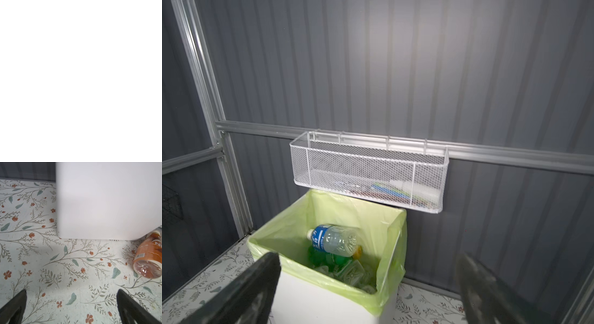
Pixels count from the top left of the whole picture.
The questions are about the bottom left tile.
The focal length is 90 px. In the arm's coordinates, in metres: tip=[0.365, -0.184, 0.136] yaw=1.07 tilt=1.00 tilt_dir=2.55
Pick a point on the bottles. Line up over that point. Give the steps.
Bottles: pixel (149, 254)
Going straight down, the gripper lands at: (62, 298)
Error right in the picture ≈ 0.196 m
Error up in the picture ≈ 0.081 m
Picture right, in the arm's axes = (cos(yaw), sin(yaw)) = (cos(1.07), sin(1.07)) = (0.480, 0.877)
Picture up, in the arm's axes = (-sin(yaw), cos(yaw)) = (-0.877, 0.480)
Move = error right · picture right + error up · picture up = 0.196 · (0.480, 0.877) + 0.081 · (-0.877, 0.480) = (0.023, 0.211) m
Target = tip + move = (0.365, -0.184) + (0.023, 0.211) = (0.388, 0.027) m
Distance to move = √(0.023² + 0.211²) = 0.212 m
Lined up to begin with (within 0.02 m)? 0.212 ≥ 0.02, so no
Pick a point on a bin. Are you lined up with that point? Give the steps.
Bin: pixel (123, 197)
Going straight down, the gripper lands at: (62, 298)
Error right in the picture ≈ 0.086 m
Error up in the picture ≈ 0.133 m
Picture right, in the arm's axes = (cos(yaw), sin(yaw)) = (cos(1.07), sin(1.07)) = (0.480, 0.877)
Picture up, in the arm's axes = (-sin(yaw), cos(yaw)) = (-0.877, 0.480)
Move = error right · picture right + error up · picture up = 0.086 · (0.480, 0.877) + 0.133 · (-0.877, 0.480) = (-0.075, 0.139) m
Target = tip + move = (0.365, -0.184) + (-0.075, 0.139) = (0.290, -0.045) m
Distance to move = √((-0.075)² + 0.139²) = 0.158 m
Lined up (within 0.02 m)? 0.158 ≥ 0.02, so no
